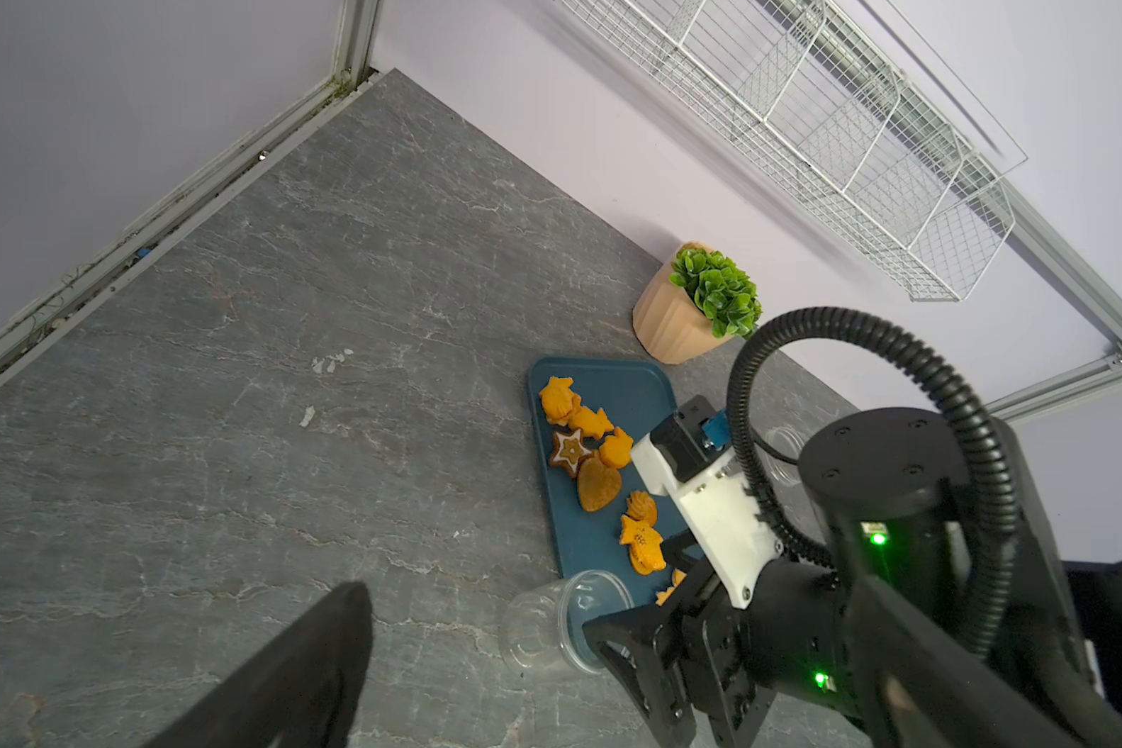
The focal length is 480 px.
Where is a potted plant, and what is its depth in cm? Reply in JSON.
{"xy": [698, 305], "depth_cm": 57.2}
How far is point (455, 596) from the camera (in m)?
0.405
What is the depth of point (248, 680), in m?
0.068
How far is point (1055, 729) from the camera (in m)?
0.061
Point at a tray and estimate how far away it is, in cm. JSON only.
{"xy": [626, 388], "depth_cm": 62.1}
